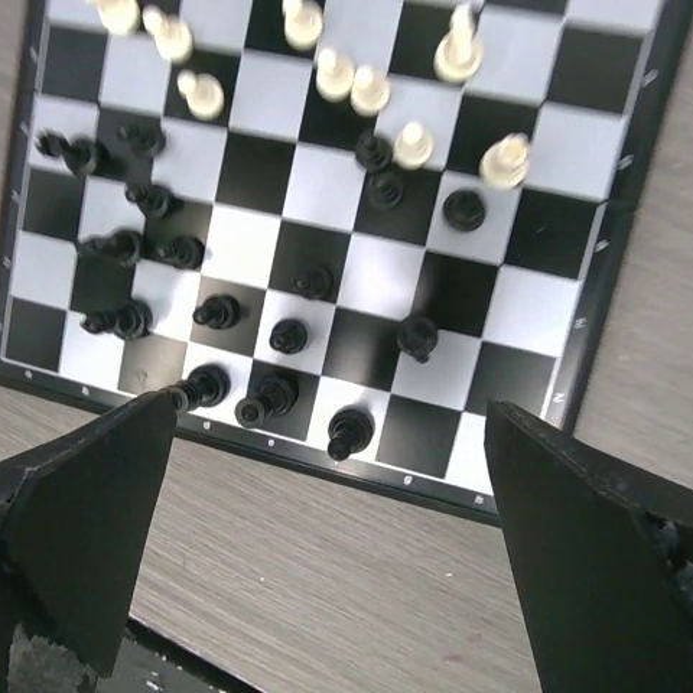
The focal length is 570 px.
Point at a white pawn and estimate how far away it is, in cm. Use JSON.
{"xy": [204, 93], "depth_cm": 23.5}
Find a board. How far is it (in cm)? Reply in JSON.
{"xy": [575, 75], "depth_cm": 21.7}
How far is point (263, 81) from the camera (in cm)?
23.8
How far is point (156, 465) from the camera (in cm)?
14.0
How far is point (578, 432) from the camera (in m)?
0.25
